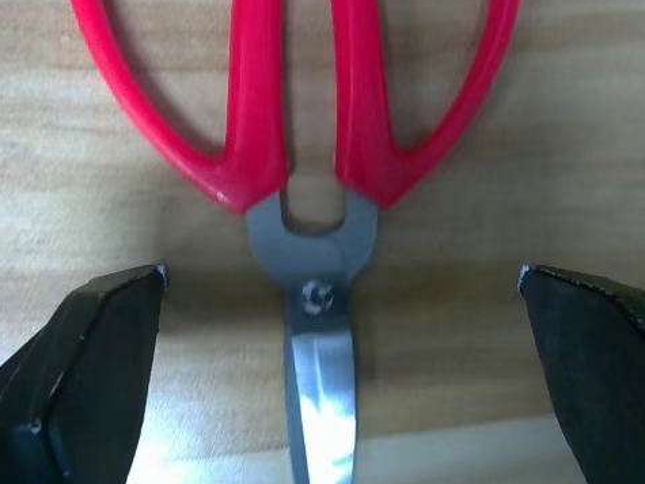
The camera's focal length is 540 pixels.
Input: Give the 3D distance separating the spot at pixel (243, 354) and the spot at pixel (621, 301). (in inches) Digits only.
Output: 3
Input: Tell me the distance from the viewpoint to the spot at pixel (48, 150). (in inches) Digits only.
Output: 4
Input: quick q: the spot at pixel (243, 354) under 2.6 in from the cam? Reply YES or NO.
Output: NO
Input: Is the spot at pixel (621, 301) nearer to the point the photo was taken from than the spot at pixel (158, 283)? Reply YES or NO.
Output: YES
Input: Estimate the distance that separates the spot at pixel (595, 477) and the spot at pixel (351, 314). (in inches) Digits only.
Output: 2
